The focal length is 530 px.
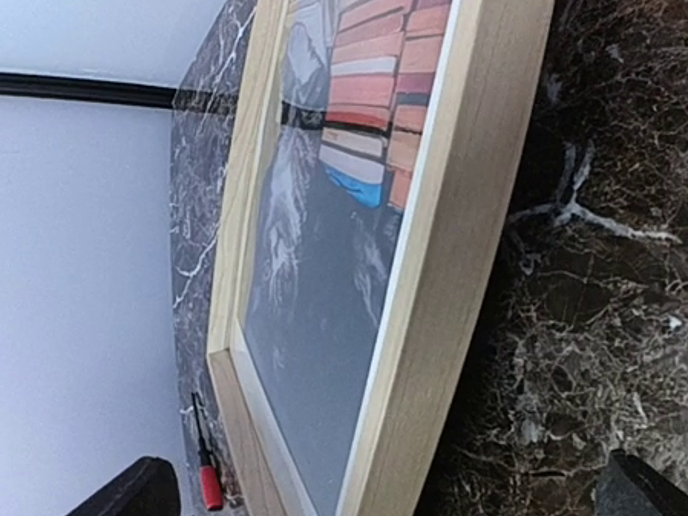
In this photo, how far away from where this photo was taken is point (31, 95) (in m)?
0.764

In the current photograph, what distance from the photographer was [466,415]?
227 millimetres

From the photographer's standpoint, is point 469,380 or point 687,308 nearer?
point 687,308

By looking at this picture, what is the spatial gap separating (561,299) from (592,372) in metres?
0.030

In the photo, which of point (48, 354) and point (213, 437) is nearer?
point (213, 437)

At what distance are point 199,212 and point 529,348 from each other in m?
0.512

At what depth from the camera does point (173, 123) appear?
0.806 metres

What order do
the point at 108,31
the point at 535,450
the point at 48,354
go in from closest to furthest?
the point at 535,450
the point at 108,31
the point at 48,354

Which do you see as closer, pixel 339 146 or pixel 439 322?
pixel 439 322

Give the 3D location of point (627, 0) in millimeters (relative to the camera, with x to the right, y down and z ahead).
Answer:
(100, -91, 151)

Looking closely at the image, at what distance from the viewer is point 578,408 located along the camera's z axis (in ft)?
0.573

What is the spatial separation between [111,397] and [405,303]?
2.453ft

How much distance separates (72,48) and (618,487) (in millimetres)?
854

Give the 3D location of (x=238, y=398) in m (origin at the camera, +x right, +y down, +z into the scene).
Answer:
(-0.091, 0.120, 0.431)

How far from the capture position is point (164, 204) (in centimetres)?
85.7

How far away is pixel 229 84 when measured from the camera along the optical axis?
0.548 meters

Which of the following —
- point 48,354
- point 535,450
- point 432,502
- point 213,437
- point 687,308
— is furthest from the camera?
point 48,354

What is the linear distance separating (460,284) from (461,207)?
24mm

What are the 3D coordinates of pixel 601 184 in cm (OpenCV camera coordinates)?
(9.0, -2.5, 16.7)

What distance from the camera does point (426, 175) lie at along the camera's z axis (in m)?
0.142

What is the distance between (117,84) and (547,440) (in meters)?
0.874

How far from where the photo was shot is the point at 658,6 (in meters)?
0.141

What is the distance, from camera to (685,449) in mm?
136
